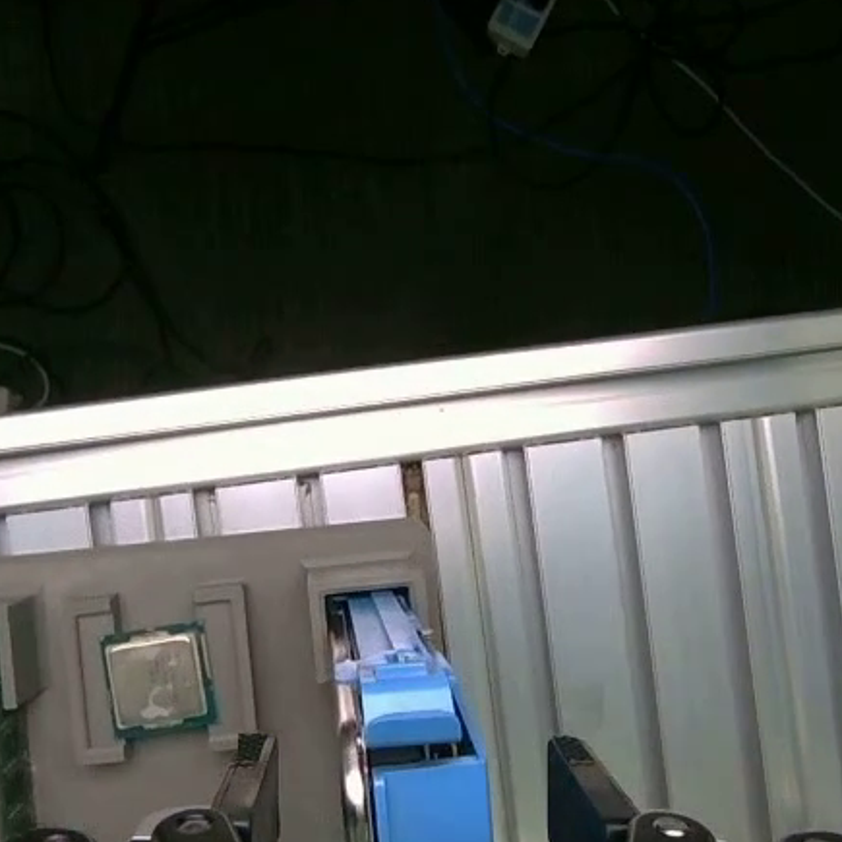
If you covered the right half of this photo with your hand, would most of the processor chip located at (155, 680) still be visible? Yes
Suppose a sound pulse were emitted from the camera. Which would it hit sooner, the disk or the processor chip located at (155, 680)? The disk
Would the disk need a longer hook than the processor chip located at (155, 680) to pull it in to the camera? No
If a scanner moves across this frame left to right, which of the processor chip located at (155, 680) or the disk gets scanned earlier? The processor chip
